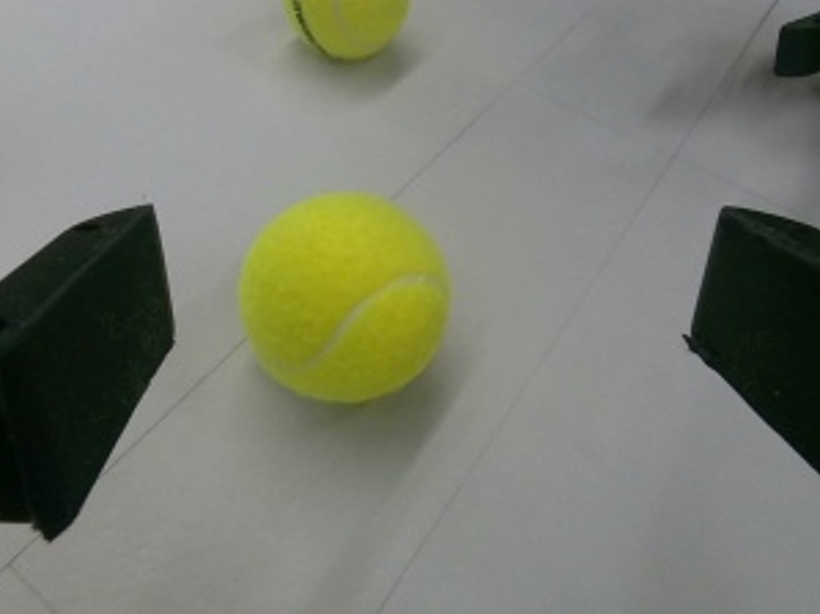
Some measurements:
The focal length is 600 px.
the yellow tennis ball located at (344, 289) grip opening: 62 mm.
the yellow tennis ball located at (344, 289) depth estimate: 162 mm.
